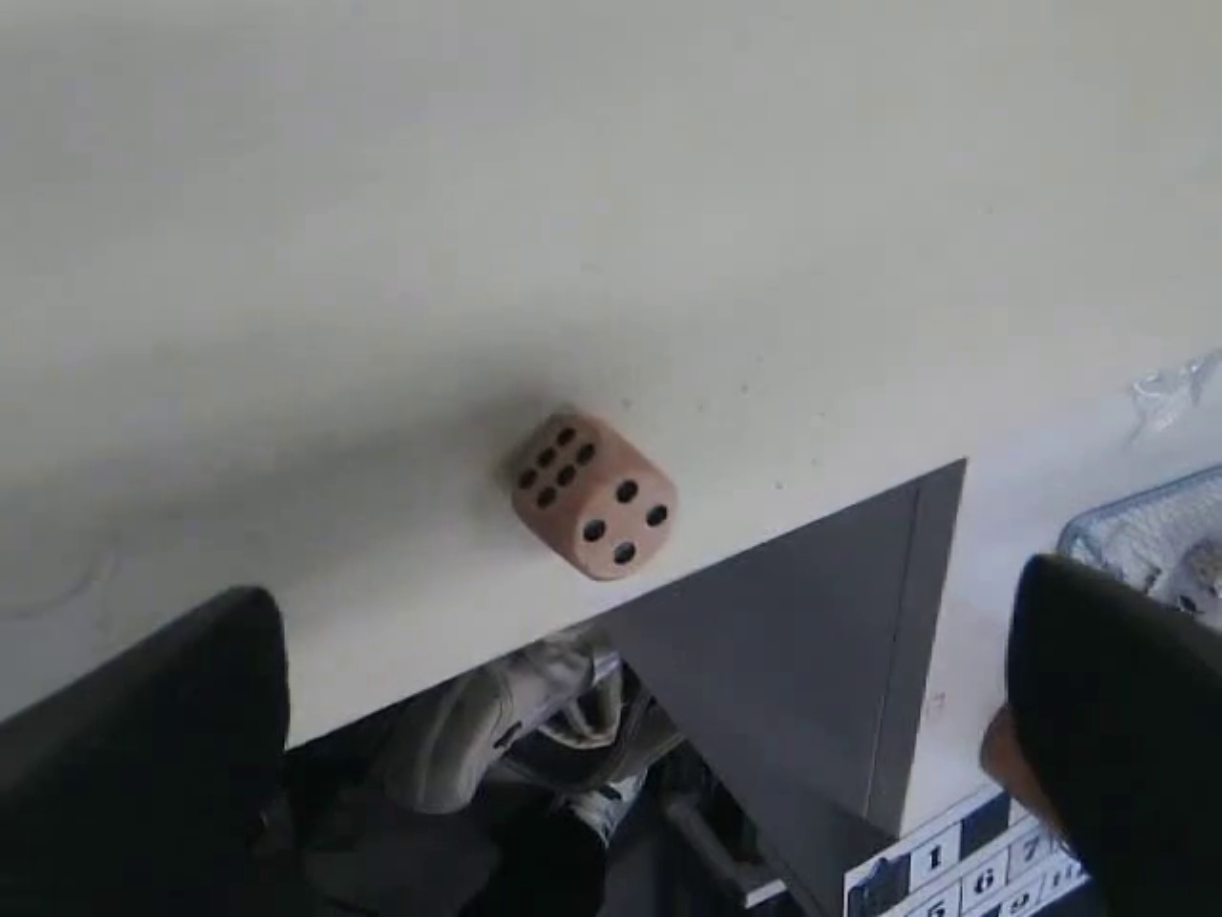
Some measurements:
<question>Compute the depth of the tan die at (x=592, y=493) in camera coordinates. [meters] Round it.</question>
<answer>Roughly 0.20 meters from the viewpoint.</answer>
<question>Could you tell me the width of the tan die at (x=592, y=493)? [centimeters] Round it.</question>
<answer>That'd be about 3 centimeters.</answer>
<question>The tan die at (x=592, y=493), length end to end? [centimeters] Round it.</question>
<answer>It measures roughly 4 centimeters.</answer>
